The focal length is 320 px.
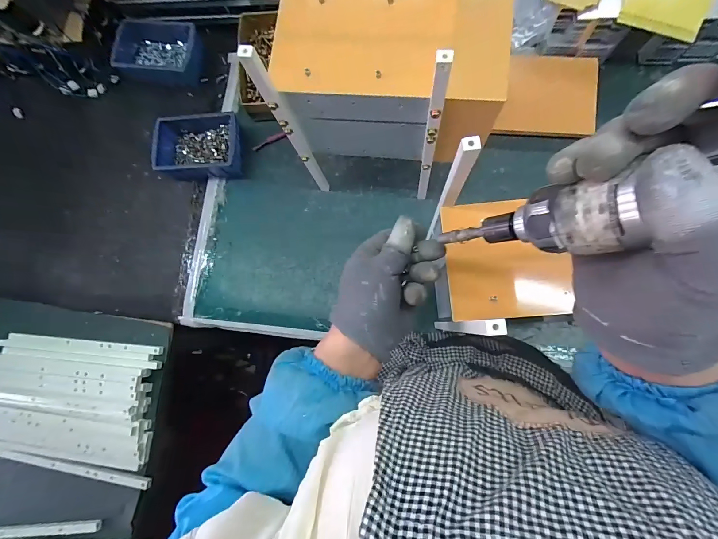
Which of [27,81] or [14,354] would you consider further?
[27,81]

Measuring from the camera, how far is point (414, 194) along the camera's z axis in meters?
0.528

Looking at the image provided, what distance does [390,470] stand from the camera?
0.174m

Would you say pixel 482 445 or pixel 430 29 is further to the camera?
pixel 430 29

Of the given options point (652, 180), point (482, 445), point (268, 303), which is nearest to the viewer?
point (652, 180)

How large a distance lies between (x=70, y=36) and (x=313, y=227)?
0.554 meters

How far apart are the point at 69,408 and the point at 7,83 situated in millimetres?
684

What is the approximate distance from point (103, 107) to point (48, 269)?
33.7cm

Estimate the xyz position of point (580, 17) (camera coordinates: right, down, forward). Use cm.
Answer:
(31.4, -35.7, 46.0)

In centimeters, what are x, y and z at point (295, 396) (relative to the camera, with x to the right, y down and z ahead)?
(-5.0, 9.9, 25.3)

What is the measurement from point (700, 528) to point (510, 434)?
84mm

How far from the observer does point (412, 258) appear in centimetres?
29.3

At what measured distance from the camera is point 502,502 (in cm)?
15.8

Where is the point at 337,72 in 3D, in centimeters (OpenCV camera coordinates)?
(-2.0, -19.0, 31.3)

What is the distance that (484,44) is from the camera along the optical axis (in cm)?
29.6

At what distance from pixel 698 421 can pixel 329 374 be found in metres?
0.225

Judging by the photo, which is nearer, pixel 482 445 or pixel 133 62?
pixel 482 445

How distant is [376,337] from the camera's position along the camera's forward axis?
275mm

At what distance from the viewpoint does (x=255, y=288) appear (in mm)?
536

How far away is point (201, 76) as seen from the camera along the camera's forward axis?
24.27 inches

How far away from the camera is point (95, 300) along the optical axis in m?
0.596

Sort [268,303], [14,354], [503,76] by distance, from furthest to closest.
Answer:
[14,354] → [268,303] → [503,76]

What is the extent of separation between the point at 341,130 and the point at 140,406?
525 mm
